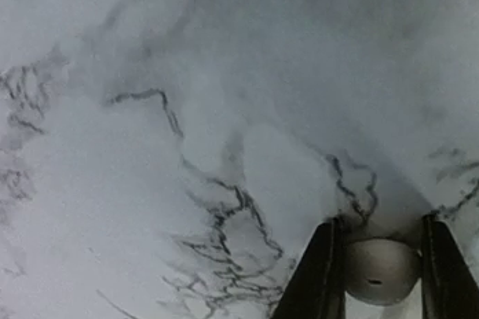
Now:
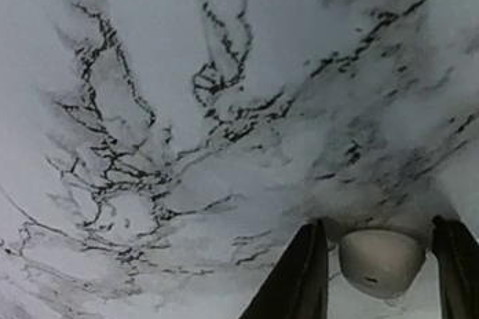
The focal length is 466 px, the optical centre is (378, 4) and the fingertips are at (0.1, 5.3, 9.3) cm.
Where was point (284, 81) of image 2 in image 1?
[400, 226]
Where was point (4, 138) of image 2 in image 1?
[116, 262]
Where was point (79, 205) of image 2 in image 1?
[190, 309]
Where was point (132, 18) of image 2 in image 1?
[269, 190]
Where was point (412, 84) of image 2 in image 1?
out of view
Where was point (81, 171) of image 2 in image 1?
[199, 287]
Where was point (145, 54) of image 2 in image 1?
[279, 213]
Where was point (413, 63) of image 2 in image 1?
out of view
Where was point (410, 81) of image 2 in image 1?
out of view
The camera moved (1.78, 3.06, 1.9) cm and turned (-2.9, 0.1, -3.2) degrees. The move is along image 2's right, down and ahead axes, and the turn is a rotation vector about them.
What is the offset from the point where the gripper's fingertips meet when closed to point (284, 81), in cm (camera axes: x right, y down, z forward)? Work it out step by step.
Match in image 1: (400, 226)
Lens distortion: too large to triangulate
Depth by eye ~ 7.6 cm
Right of the camera = (x - centre x) * depth / focal length = (284 - 378) * 7.6 / 466 = -1.5 cm
Down from the camera = (y - centre y) * depth / focal length = (81 - 4) * 7.6 / 466 = 1.3 cm
Offset = (right, down, depth) - fingertips = (-1.5, 1.3, 7.6) - (0.1, 5.3, 9.3) = (-1.6, -4.0, -1.7) cm
Between the fingers? no
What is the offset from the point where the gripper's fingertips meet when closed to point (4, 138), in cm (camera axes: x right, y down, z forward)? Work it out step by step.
Match in image 1: (116, 262)
Lens distortion: too large to triangulate
Depth by eye ~ 9.2 cm
Right of the camera ~ -9.9 cm
Down from the camera ~ 3.5 cm
Offset = (right, down, depth) - fingertips = (-9.9, 3.5, 9.2) - (0.1, 5.3, 9.3) = (-10.0, -1.8, -0.1) cm
Between the fingers? no
